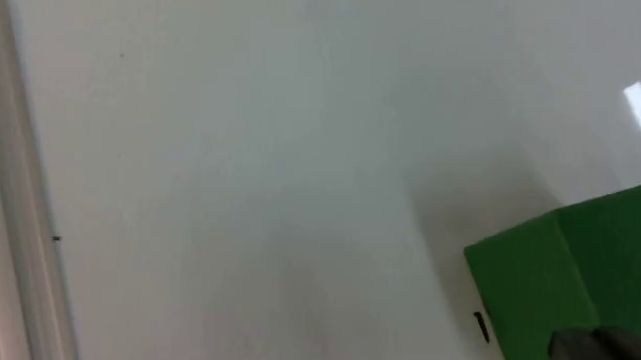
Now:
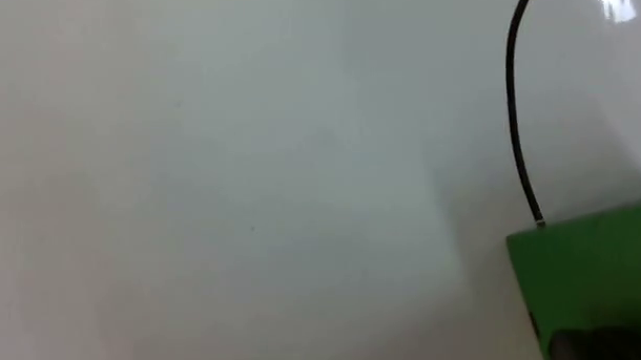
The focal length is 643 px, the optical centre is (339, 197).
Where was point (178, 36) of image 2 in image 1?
[501, 90]
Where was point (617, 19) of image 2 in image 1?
out of view
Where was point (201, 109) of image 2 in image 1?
[513, 131]
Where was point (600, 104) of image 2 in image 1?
out of view
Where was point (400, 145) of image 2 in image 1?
[618, 167]
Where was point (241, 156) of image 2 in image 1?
[533, 160]
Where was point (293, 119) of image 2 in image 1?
[560, 144]
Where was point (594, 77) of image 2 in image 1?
out of view
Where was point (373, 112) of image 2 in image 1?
[603, 146]
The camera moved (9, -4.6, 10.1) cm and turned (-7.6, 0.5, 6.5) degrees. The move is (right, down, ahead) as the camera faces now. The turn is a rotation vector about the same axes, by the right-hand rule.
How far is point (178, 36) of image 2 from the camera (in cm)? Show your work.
In image 1: (501, 90)
Lens distortion: small
With the camera's turn undone = (501, 90) rotated by (7.6, -0.5, -6.5) degrees = (482, -18)
Disparity in x = 482 − 178 = 304 px
Pixels from centre = 482 − 339 = 143 px
Depth = (focal length × move right − pixels from centre × move ahead) ÷ disparity = (643 × 9 − 143 × 10.1) ÷ 304 = (5787 − 1444.3) ÷ 304 = 4342.7 ÷ 304 = 14.3 cm
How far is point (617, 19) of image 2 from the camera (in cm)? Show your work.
In image 1: out of view, so can't triangulate
Estimated depth ≈ 18.1 cm
